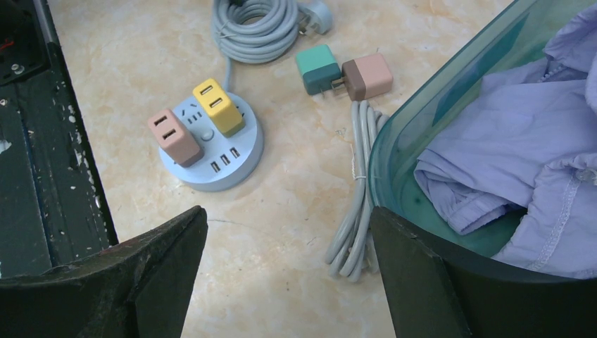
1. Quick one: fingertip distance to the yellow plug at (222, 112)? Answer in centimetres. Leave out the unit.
16.4
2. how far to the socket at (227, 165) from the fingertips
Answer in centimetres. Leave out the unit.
17.3
